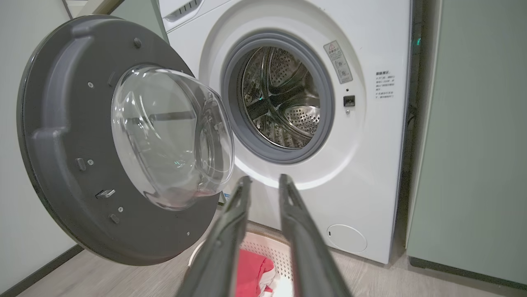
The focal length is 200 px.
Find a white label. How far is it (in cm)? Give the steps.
Location: (332, 48)
Endpoints: (330, 43), (347, 81)
Apparent size = sqrt((347 - 330)**2 + (81 - 43)**2) = 42 px
True size ~ 8.2 cm
Distance = focal length * true size / apparent size = 200 * 8.2 / 42 = 39.0 cm
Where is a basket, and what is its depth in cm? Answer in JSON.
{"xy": [257, 243], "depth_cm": 59.8}
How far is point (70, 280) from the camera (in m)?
0.74
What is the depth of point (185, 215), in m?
0.39
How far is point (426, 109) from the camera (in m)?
0.35
